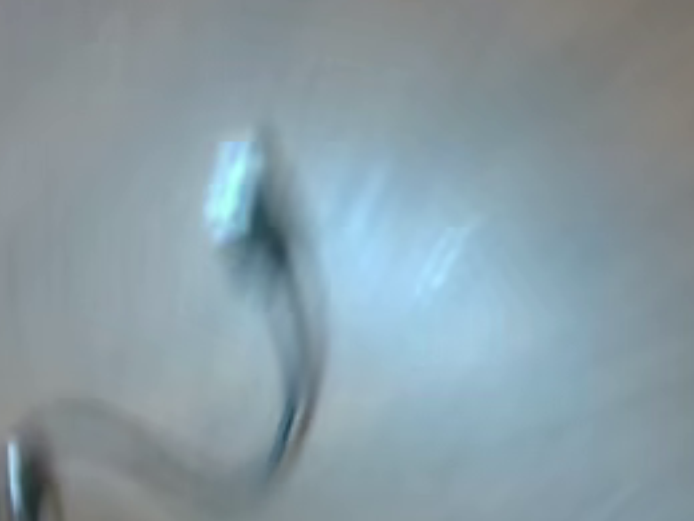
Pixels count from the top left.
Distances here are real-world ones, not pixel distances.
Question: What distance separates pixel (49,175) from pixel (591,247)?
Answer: roughly 0.199 metres

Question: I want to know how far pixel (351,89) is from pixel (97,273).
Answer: roughly 0.130 metres

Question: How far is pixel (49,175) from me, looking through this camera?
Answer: roughly 0.306 metres

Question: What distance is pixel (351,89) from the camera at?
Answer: roughly 0.216 metres

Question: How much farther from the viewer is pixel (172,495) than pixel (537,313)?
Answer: roughly 0.108 metres

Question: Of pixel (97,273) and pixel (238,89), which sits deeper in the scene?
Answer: pixel (97,273)

